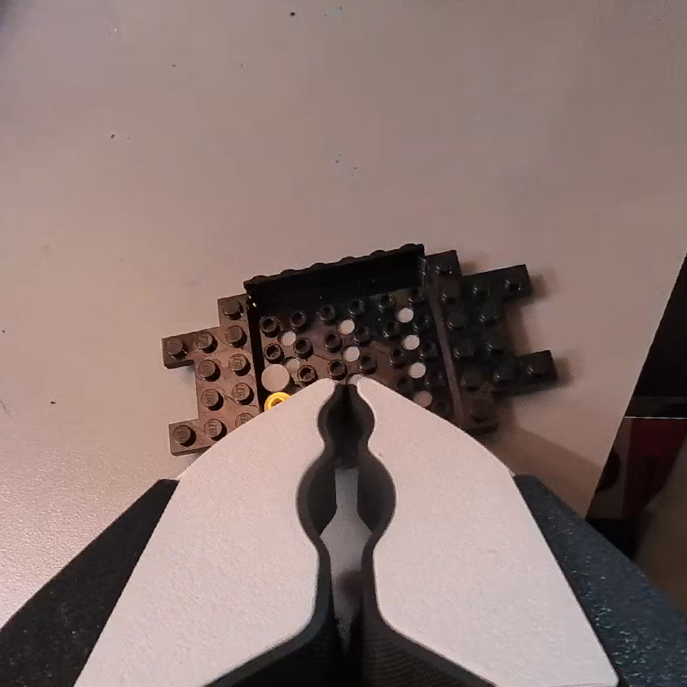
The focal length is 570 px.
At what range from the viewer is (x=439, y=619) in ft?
0.221

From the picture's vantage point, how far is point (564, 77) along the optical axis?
18.2 cm

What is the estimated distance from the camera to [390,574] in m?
0.074

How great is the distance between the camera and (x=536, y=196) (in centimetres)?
16.7

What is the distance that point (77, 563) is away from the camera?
0.254 feet

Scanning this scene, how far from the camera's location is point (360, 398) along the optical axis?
118 millimetres

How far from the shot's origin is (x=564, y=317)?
151 millimetres

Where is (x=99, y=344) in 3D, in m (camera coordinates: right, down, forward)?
(-0.069, 0.003, 0.165)

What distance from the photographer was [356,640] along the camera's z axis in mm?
124

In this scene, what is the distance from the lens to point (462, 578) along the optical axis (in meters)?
0.073
